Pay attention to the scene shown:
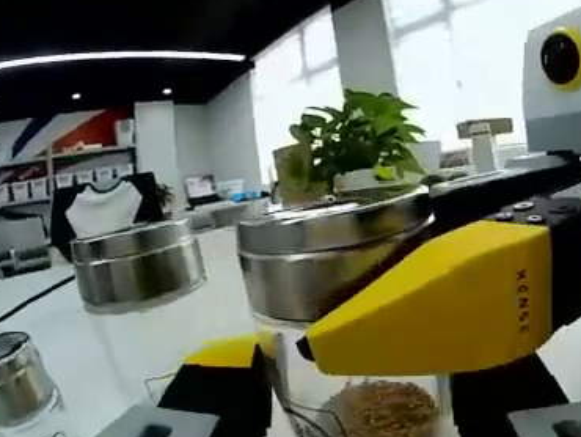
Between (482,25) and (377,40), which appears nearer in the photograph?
(482,25)

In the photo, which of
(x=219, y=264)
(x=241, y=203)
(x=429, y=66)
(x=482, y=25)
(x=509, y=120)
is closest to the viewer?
(x=219, y=264)

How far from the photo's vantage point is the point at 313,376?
0.251ft

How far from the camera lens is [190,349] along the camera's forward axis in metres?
0.107

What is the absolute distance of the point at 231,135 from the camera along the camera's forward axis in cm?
492.7

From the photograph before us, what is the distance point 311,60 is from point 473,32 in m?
1.848

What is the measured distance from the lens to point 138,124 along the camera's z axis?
466.0cm

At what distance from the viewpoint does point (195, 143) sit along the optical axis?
5.215 metres

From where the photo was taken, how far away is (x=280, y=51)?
12.134 ft

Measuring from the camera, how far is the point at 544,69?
0.097 meters

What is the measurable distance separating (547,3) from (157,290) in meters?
2.521

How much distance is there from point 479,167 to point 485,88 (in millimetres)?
1475

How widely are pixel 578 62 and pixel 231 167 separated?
515.3 centimetres

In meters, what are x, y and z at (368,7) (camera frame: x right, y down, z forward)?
(0.620, -1.908, 2.485)

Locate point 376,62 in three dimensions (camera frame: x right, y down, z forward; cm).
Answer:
(69.9, -135.4, 255.8)

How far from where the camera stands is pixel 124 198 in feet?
3.577

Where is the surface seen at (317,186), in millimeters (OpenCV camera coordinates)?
(79, -93, 950)

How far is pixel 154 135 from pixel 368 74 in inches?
140.52

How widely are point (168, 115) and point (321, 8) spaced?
309.9 centimetres

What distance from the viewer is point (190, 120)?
17.034 ft

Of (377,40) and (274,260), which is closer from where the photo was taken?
(274,260)

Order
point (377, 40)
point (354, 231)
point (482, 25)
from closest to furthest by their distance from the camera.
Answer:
point (354, 231), point (482, 25), point (377, 40)

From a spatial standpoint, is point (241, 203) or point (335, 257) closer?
point (335, 257)
